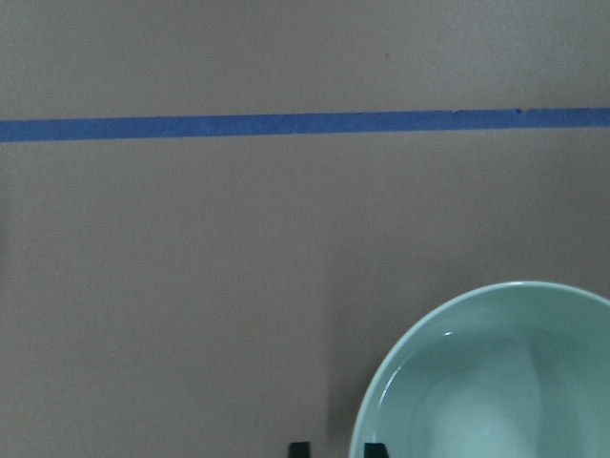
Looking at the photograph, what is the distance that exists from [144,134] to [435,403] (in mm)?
165

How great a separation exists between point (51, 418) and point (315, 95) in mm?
169

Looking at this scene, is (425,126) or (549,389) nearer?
(549,389)

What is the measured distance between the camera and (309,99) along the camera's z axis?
0.657 ft

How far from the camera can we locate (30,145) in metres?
0.188

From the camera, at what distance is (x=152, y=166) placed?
189 mm

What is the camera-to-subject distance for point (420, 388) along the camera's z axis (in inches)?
6.93

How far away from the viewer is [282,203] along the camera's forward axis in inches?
7.48

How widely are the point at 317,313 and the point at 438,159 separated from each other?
87mm

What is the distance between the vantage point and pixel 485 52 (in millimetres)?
211

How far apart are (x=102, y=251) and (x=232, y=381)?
0.074 metres

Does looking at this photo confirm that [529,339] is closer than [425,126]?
Yes

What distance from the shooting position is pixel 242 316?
7.06 inches

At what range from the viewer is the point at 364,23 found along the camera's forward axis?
8.26 inches

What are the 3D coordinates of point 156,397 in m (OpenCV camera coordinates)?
(-0.057, 0.064, 0.171)

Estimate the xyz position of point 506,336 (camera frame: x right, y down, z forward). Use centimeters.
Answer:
(8.1, 4.2, 17.9)

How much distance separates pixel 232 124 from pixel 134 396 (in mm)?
118

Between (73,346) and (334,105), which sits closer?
(73,346)

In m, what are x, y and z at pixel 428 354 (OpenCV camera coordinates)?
(0.049, 0.049, 0.178)

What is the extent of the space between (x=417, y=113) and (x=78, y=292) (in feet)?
0.539

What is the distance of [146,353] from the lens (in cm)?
17.4
